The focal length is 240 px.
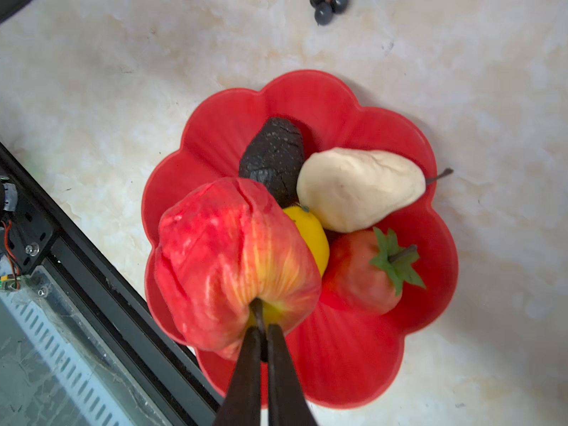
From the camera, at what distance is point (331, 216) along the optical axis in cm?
18.3

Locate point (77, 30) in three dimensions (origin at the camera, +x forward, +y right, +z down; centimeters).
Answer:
(30.7, -29.5, -24.2)

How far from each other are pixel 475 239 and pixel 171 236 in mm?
250

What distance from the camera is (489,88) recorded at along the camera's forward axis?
23.3cm

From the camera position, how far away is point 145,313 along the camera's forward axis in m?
0.26

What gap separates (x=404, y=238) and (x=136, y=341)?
287 millimetres

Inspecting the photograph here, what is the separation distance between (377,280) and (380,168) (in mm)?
73

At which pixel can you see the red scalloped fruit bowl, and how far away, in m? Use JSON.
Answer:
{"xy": [338, 369], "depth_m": 0.193}

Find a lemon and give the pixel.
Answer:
(310,236)

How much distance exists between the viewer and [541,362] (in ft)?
0.69

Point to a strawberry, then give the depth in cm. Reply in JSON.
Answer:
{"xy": [356, 276], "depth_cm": 17.4}

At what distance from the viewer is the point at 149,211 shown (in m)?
0.21

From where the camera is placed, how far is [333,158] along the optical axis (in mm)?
181

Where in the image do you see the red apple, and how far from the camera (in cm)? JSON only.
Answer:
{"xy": [228, 258], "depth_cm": 7.9}

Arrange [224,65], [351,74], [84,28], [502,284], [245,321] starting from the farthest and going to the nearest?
[84,28], [224,65], [351,74], [502,284], [245,321]

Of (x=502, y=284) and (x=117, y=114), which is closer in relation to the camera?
(x=502, y=284)

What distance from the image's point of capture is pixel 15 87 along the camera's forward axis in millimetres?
314

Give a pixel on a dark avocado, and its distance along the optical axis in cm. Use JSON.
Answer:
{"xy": [274, 154], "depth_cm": 19.6}

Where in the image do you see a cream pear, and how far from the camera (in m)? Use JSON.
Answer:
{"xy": [356, 188], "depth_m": 0.170}

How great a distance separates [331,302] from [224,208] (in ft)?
0.45

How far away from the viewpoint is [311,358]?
0.20 m

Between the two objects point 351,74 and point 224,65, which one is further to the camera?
point 224,65

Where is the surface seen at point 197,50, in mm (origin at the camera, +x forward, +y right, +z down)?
(278, -106, -185)
